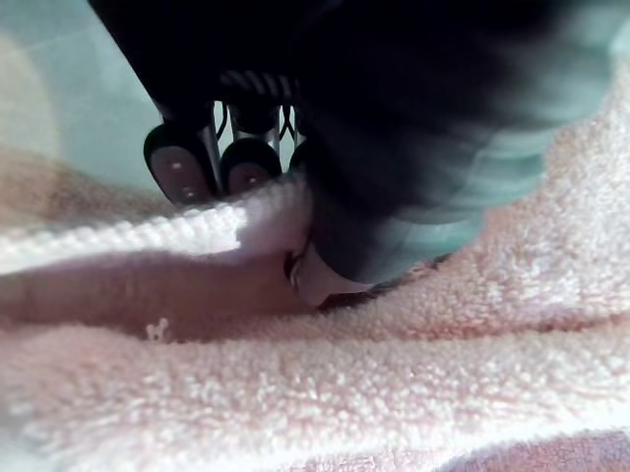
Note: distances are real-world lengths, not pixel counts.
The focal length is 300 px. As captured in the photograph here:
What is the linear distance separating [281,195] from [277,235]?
1.6 centimetres

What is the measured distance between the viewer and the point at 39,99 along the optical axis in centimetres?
20.2

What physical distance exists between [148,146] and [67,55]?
0.19 metres

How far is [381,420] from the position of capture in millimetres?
96

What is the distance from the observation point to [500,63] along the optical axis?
0.04 metres

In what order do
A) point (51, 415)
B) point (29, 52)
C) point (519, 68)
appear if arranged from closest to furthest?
1. point (519, 68)
2. point (51, 415)
3. point (29, 52)

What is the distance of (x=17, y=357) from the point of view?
10.4 centimetres

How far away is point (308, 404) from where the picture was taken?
0.316ft

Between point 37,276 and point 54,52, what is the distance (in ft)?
0.61

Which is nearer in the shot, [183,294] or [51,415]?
[51,415]

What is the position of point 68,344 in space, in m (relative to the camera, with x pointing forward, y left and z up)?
(0.113, 0.098, -0.039)

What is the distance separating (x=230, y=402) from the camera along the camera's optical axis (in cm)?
9.8

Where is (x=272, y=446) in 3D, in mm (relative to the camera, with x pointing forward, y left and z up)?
(96, 16, -67)

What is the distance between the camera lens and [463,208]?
0.240ft

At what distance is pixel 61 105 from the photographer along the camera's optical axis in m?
0.20

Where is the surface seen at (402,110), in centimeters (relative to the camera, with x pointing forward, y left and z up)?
(5.5, -1.5, 2.5)

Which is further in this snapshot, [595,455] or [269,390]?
[595,455]

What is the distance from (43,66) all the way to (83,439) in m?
0.25

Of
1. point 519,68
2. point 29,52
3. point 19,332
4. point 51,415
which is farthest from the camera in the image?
point 29,52

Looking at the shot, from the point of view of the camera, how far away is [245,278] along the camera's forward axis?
0.389 feet

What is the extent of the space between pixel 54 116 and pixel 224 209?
0.655 feet

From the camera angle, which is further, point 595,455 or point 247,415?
point 595,455

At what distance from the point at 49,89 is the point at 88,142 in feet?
0.15
